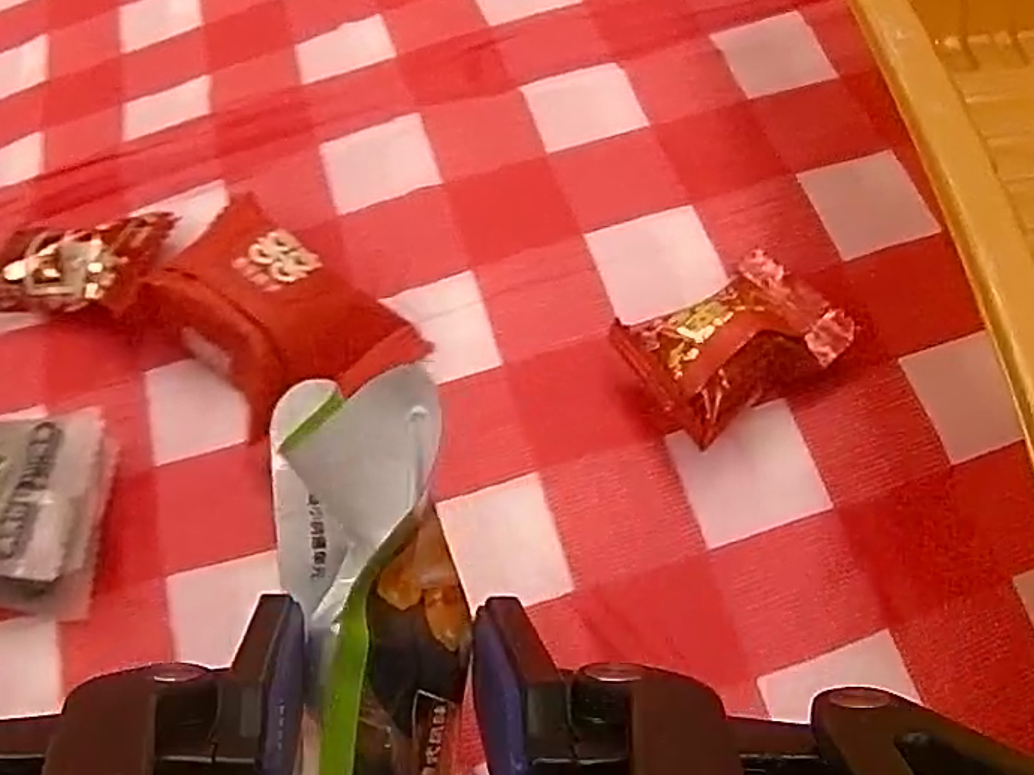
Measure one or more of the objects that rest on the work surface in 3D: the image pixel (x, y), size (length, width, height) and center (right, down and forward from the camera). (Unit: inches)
1. red snack packet: [765, 332]; [1.8, 1.2, 0.7]; [1.8, -0.3, 9.2] in
2. red snack packet: [249, 298]; [2.0, 1.5, 1.0]; [-2.1, -0.5, 9.7] in

